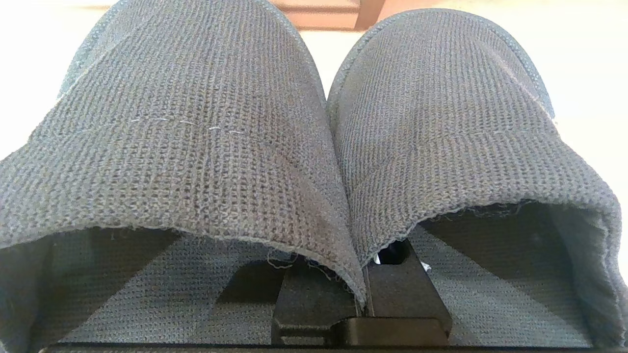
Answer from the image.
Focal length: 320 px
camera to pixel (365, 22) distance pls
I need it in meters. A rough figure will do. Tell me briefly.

Estimated at 0.56 meters.

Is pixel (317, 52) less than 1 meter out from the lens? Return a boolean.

True

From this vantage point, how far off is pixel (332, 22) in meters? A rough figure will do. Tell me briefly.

That's 0.57 meters.

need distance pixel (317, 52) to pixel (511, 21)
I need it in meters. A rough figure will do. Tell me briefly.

Around 0.37 meters, point to point.

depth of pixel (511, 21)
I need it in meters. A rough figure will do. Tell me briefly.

Close to 0.58 meters.

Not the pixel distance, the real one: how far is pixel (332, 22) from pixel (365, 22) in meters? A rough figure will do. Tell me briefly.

I get 0.06 meters.

